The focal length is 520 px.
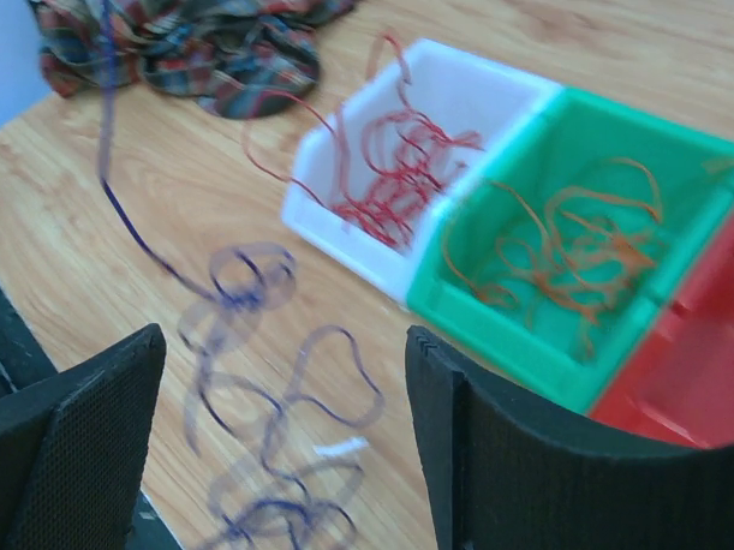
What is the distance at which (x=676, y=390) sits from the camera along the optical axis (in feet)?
1.064

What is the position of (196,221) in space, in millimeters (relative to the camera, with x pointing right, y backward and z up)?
(-151, -441, 47)

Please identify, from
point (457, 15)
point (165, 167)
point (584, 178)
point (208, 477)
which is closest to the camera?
point (208, 477)

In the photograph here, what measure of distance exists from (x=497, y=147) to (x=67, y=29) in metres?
0.463

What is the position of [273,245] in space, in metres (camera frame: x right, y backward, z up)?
(-0.078, -0.417, 0.024)

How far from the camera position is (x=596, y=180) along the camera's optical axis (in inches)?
15.40

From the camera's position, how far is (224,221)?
43.7cm

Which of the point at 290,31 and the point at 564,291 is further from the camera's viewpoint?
the point at 290,31

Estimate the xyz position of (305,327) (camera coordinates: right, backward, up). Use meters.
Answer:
(-0.045, -0.374, -0.038)

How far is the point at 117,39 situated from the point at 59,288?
0.276 m

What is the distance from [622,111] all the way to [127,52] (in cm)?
47.6

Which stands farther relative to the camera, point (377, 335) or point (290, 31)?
point (290, 31)

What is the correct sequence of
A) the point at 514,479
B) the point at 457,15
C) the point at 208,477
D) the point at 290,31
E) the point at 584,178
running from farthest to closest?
the point at 457,15 → the point at 290,31 → the point at 584,178 → the point at 208,477 → the point at 514,479

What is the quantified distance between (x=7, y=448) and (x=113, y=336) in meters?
0.355

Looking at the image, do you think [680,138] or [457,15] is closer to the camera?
[680,138]

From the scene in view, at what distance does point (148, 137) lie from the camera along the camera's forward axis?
1.679ft

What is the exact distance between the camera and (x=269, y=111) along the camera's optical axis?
19.66 inches

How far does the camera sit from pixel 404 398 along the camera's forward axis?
0.339 metres

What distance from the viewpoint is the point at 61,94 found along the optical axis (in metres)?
0.558

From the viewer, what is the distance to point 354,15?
584 mm

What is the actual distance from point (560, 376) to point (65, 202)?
45.7 centimetres

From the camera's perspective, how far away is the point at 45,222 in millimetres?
463
